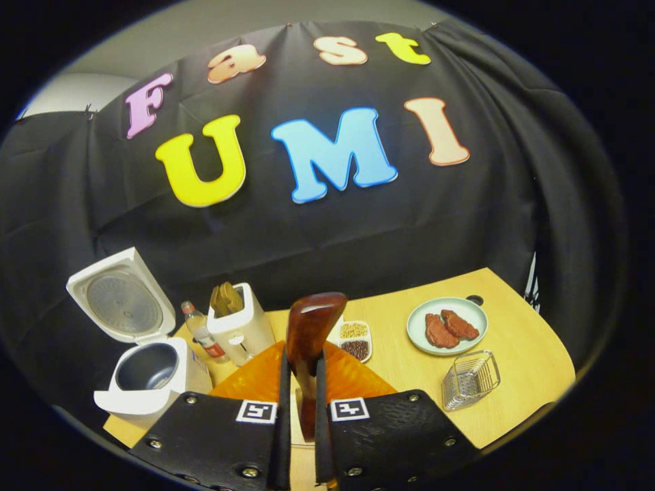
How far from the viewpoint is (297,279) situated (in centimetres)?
73.8

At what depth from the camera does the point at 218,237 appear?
663 mm

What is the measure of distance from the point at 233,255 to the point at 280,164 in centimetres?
37.4

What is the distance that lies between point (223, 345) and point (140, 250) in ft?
1.94

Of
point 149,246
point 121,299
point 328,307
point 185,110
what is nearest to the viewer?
point 328,307

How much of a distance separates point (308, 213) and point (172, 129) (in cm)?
60.8

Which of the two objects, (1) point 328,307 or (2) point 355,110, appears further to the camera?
(2) point 355,110

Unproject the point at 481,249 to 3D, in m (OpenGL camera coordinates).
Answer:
(0.605, -0.015, -0.699)

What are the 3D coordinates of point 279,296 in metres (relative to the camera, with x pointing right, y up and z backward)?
(-0.170, -0.208, -0.754)

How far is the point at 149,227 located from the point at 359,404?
873 millimetres

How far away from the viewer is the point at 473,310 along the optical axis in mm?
431

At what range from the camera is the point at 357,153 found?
622mm

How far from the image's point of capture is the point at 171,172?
0.56m

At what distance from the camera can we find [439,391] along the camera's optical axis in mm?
286

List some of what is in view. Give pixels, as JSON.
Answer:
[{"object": "wire basket", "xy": [471, 379]}]

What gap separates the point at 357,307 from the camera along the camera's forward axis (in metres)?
0.62

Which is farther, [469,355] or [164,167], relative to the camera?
[164,167]

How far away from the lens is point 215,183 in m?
0.60
